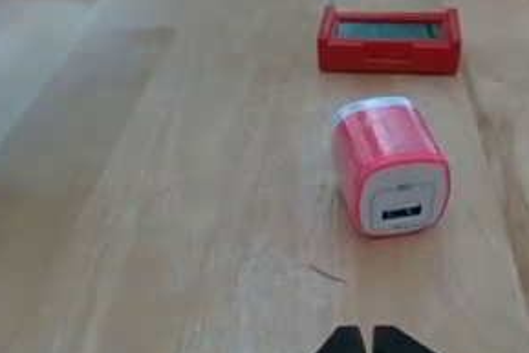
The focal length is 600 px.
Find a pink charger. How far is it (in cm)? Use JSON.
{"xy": [388, 167], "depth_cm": 16.7}
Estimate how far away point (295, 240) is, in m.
0.19
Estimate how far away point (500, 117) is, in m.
0.23
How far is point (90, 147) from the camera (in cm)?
22.9
